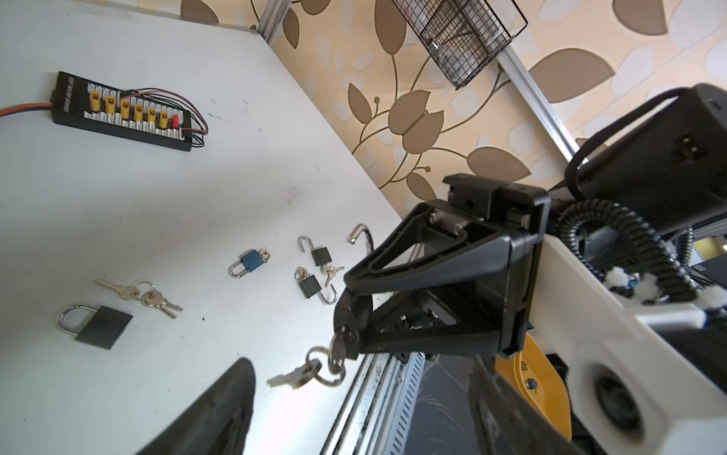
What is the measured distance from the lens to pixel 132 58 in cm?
41.0

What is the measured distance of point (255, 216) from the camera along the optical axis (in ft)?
1.402

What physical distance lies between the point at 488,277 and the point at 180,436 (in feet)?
0.453

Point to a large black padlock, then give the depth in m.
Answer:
(99, 324), 0.245 m

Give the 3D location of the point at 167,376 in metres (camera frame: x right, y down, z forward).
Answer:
(-0.207, 0.148, 0.268)

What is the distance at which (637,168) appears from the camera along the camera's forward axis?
13.6 centimetres

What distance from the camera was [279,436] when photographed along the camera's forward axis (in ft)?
1.014

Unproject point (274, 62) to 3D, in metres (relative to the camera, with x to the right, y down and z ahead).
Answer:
(-0.240, -0.419, 0.688)

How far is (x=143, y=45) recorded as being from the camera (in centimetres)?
43.6

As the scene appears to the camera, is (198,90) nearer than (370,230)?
Yes

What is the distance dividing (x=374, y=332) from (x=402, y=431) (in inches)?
15.53

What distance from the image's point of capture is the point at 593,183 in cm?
15.6

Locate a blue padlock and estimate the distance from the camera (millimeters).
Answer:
(249,262), 373 millimeters

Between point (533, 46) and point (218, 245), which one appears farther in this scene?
point (533, 46)

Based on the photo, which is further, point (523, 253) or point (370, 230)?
point (370, 230)

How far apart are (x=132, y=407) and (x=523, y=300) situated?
1.145 feet

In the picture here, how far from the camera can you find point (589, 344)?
0.303ft

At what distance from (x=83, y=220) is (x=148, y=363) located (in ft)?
0.540

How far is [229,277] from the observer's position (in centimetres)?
35.4
